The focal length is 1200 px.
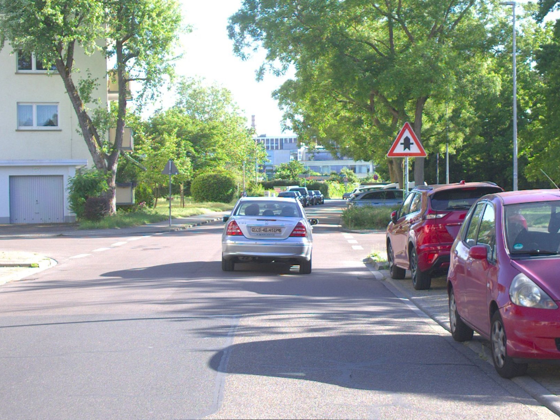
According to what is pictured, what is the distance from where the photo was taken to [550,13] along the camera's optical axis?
65843 mm

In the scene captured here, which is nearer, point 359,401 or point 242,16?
point 359,401

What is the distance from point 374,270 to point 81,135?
122ft

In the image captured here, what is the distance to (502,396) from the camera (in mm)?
9293

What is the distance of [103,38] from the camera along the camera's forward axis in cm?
5241

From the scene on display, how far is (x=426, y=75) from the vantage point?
46921 millimetres

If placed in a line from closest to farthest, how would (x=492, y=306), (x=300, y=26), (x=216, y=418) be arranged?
(x=216, y=418), (x=492, y=306), (x=300, y=26)

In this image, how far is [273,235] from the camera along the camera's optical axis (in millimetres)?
21301

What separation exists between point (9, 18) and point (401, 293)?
43.6 metres

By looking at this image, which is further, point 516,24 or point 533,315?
point 516,24

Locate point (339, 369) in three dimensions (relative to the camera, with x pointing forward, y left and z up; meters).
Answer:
(10.45, -0.52, -1.38)

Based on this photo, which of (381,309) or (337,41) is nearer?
(381,309)

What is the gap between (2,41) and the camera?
5819cm

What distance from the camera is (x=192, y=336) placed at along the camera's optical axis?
1290 centimetres

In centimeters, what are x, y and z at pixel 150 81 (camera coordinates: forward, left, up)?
(5625, 609, 601)

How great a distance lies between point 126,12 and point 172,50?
9.25 ft

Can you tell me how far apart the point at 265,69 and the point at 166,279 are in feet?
95.1

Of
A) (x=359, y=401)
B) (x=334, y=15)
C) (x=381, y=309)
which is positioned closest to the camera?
(x=359, y=401)

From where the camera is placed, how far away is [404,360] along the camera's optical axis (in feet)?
36.5

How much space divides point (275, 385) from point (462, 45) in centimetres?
4529

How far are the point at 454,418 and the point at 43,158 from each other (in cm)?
5212

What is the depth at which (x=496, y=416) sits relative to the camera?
842 centimetres

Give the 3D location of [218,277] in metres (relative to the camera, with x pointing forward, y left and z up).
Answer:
(21.13, 1.09, -1.18)
